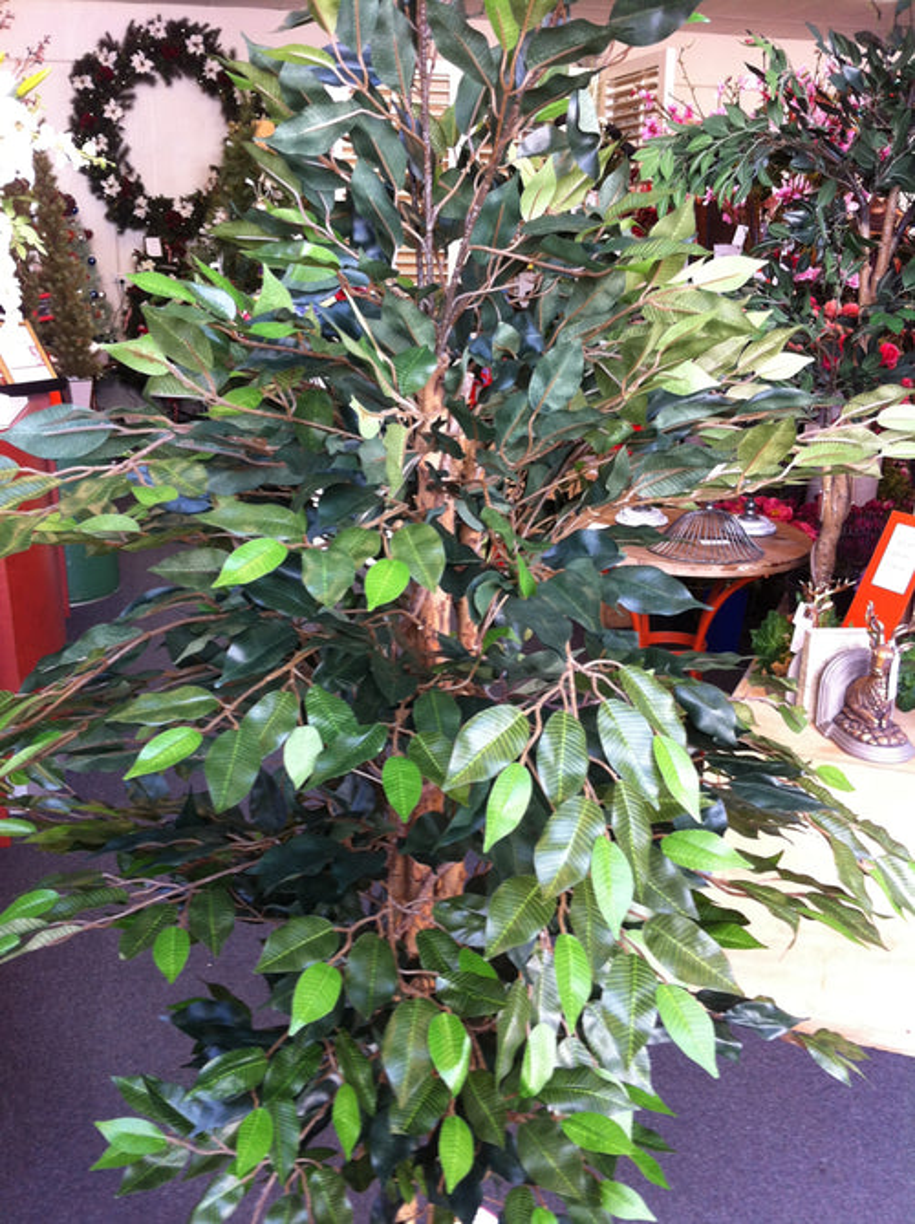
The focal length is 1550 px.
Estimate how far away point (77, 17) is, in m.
4.62
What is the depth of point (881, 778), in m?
1.74
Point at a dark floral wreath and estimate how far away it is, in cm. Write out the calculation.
Location: (118, 97)
Edge pixels: (132, 227), (154, 17)
Span in the image = sqrt((154 - 132)**2 + (227 - 17)**2) = 211 px
True span ~ 64.5 cm
Distance = focal length * true span / span in the image = 1550 * 64.5 / 211 = 473.8 cm
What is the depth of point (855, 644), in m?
1.83
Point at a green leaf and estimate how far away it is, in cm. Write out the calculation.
Location: (612, 882)
Edge pixels: (606, 838), (619, 935)
Span in the image = sqrt((619 - 606)**2 + (935 - 838)**2) = 98 px
True span ~ 7.0 cm
Distance = focal length * true span / span in the image = 1550 * 7.0 / 98 = 110.7 cm
